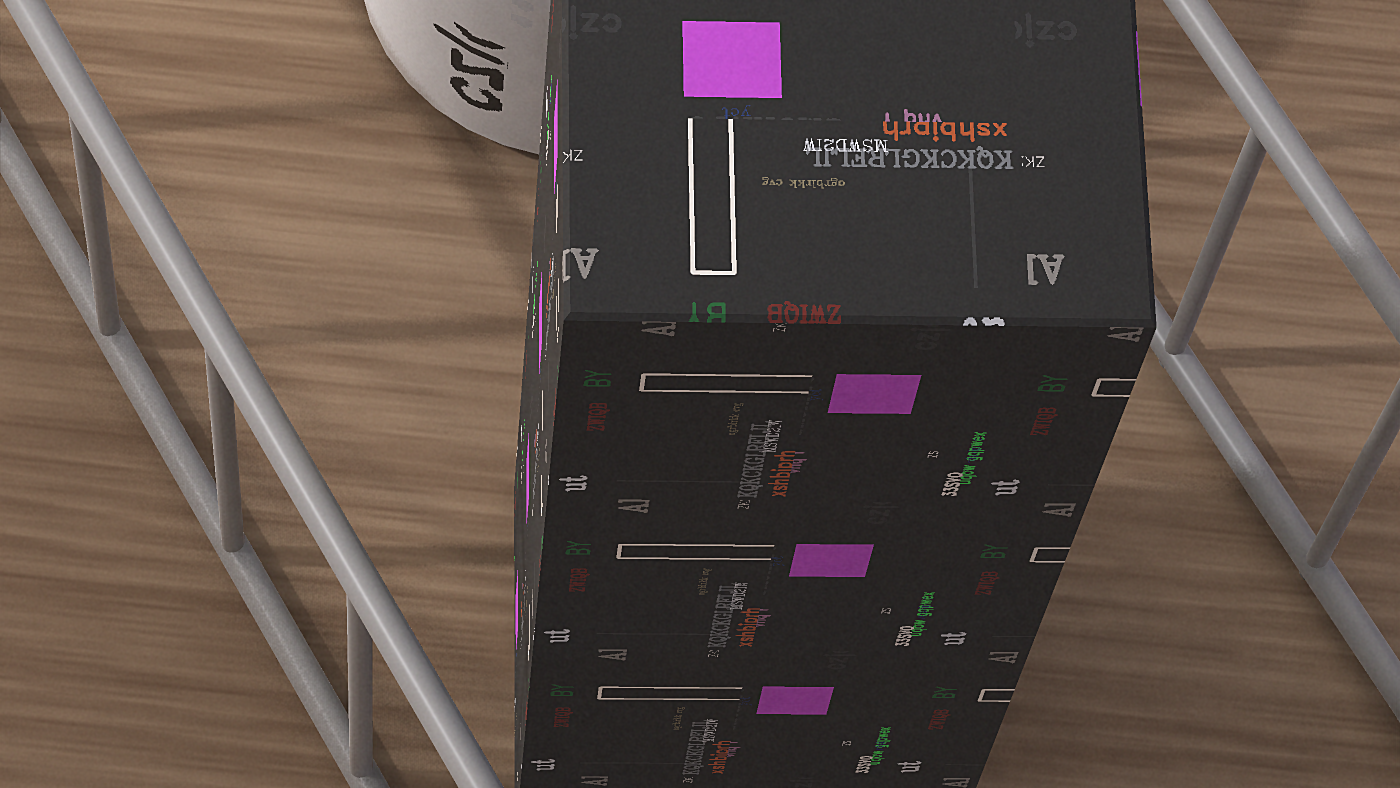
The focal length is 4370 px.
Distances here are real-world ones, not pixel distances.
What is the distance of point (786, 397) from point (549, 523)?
0.053 metres

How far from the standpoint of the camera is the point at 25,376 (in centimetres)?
76.0

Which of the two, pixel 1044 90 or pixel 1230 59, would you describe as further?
pixel 1230 59

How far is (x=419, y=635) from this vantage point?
0.746 meters

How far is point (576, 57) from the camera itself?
0.552 metres

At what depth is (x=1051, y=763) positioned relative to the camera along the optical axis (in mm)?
744

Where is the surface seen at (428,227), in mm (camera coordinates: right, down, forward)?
(-48, -30, 777)

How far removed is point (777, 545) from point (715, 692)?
61 mm

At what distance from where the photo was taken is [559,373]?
0.553 metres

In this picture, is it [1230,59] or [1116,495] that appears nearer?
[1230,59]

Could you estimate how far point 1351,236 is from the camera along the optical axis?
2.233ft

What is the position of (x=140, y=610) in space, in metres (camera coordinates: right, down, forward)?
(-0.095, 0.037, 0.744)

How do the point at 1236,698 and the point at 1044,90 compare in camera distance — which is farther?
the point at 1236,698

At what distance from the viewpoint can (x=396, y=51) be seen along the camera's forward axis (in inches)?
30.60

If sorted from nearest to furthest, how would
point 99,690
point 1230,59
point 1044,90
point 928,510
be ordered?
1. point 1044,90
2. point 928,510
3. point 1230,59
4. point 99,690

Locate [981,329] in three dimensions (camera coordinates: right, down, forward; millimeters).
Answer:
(35, -8, 543)

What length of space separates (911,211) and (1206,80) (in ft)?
0.865

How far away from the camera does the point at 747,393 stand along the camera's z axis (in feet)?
1.837

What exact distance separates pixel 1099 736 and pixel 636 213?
0.759ft

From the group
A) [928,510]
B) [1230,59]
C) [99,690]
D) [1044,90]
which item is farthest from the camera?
[99,690]

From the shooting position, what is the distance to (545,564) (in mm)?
613

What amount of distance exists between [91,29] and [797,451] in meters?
0.255

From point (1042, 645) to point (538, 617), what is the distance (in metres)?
0.146
